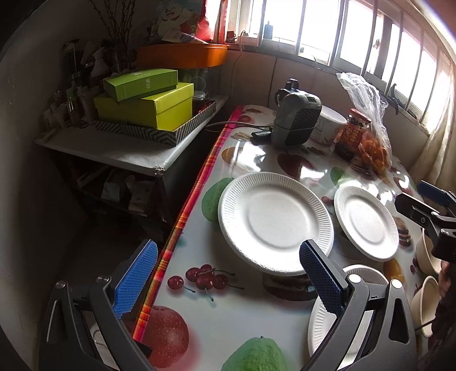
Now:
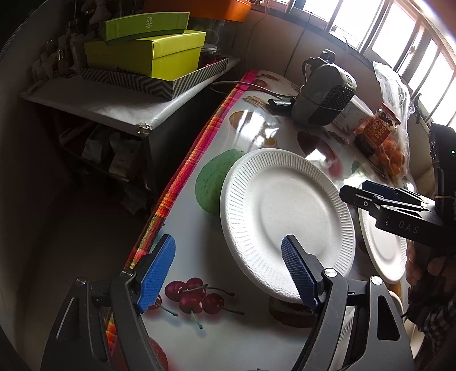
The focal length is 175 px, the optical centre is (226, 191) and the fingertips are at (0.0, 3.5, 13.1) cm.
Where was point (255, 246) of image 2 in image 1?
[247, 240]
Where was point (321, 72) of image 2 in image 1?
[286, 102]
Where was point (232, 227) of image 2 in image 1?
[227, 229]
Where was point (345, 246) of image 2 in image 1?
[323, 235]
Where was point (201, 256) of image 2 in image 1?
[209, 250]
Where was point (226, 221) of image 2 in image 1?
[223, 225]
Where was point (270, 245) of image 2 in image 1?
[258, 238]
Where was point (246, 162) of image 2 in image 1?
[234, 185]
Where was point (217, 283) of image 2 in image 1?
[222, 267]
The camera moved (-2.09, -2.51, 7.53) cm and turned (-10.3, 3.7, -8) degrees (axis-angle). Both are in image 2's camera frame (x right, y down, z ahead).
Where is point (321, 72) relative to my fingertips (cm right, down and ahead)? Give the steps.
Same point in image 1: (286, 102)
Lens distortion: too large to triangulate
Depth ≈ 18.9 cm
Right of the camera ≈ 14.2 cm
Down from the camera ≈ -17.8 cm
From the fingertips = (right, down, depth) − fingertips = (14.2, -17.8, 18.9) − (0.0, 3.5, 13.1) = (14.2, -21.3, 5.8) cm
Would closing now pinch that exact spot? no
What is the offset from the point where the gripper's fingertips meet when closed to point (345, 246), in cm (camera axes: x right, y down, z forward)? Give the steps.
Same point in image 1: (323, 235)
Lens distortion: too large to triangulate
Depth ≈ 16.5 cm
Right of the camera ≈ 14.1 cm
Down from the camera ≈ 6.5 cm
From the fingertips = (right, down, depth) − fingertips = (14.1, 6.5, 16.5) − (0.0, 3.5, 13.1) = (14.1, 3.0, 3.4) cm
Would closing now pinch that exact spot? no
